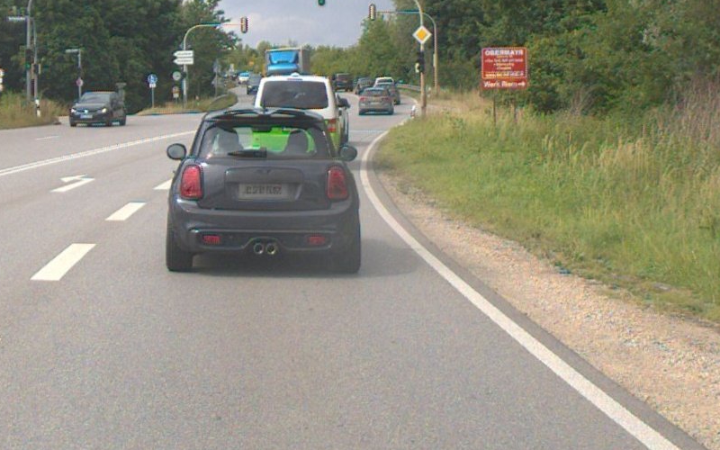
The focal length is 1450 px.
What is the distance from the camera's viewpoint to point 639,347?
980 centimetres

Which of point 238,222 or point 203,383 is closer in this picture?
point 203,383

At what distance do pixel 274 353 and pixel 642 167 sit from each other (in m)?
13.4

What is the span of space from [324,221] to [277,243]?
47 cm

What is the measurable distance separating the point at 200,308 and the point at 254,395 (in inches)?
130

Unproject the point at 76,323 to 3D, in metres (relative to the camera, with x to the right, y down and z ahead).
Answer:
(-1.93, 0.65, 9.89)

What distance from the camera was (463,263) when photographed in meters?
14.3

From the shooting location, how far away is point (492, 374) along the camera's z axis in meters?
8.43

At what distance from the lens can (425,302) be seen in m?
11.3

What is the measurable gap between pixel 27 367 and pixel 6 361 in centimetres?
21

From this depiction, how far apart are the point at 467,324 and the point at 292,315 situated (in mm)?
1241

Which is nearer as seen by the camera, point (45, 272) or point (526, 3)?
point (45, 272)

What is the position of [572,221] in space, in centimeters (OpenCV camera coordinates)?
(251, -5, 1770)

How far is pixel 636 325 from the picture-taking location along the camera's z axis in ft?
34.9

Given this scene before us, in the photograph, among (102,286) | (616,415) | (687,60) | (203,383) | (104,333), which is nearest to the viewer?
(616,415)

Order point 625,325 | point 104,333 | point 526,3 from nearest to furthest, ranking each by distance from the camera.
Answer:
point 104,333, point 625,325, point 526,3

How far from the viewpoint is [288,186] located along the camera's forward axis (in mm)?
12279

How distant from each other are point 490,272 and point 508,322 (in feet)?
10.7

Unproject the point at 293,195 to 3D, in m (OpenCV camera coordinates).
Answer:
(-0.56, -0.24, 12.40)

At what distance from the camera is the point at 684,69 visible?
99.1ft

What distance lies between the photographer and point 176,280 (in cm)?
1234

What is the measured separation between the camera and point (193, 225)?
40.0ft

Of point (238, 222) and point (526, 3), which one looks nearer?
point (238, 222)
